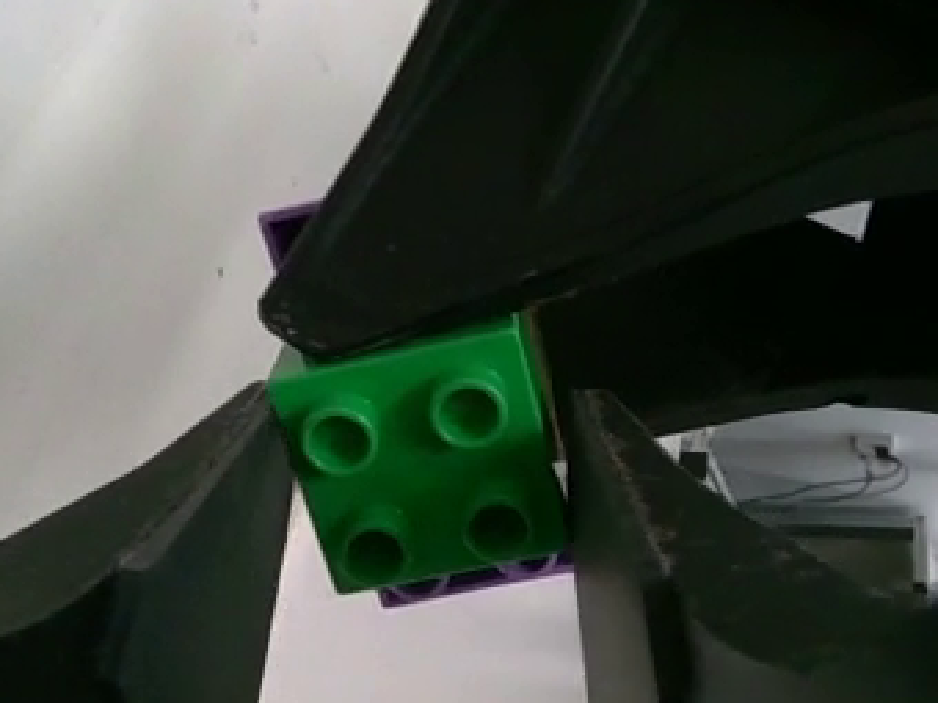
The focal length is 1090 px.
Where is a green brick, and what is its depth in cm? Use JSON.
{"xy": [420, 456], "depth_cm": 13.3}
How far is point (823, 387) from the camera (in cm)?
18.5
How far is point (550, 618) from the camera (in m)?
0.72
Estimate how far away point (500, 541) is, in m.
0.14
